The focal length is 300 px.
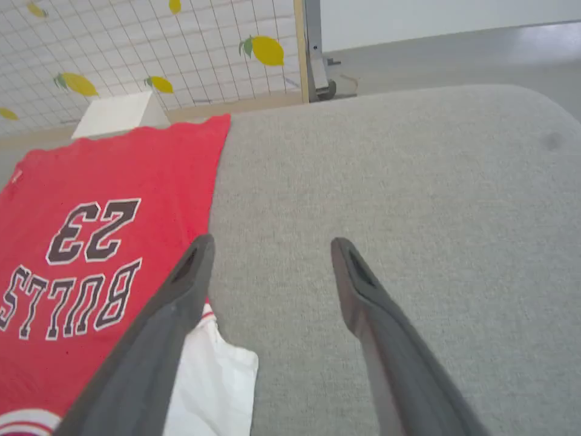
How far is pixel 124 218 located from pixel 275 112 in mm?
245

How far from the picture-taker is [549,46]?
978 millimetres

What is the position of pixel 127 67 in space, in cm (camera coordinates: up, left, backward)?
(44.0, 47.4, -81.4)

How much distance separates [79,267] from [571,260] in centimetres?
46.0

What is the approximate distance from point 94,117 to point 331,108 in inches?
31.97

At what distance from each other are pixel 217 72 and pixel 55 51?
18.10 inches

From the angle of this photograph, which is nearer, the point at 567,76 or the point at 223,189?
the point at 223,189

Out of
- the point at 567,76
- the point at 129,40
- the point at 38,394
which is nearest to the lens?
the point at 38,394

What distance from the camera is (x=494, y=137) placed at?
34.9 cm

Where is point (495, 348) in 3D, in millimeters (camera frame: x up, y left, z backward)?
(-98, -154, -235)

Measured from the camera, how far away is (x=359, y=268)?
0.321 ft

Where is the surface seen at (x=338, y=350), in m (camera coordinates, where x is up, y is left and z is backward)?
(-0.102, -0.037, -0.235)

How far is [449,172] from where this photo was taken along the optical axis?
1.057 ft

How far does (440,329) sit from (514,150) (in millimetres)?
223

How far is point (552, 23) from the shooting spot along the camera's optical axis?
956 mm

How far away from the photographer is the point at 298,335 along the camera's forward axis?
241 millimetres

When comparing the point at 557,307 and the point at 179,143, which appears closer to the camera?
the point at 557,307

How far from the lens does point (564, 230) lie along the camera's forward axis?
28.1cm

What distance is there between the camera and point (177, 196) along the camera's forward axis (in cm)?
33.0

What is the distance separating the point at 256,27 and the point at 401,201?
677 mm

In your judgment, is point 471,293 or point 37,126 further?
point 37,126

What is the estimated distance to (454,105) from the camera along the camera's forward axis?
387 millimetres

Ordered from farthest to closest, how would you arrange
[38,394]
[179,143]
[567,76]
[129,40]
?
1. [567,76]
2. [129,40]
3. [179,143]
4. [38,394]
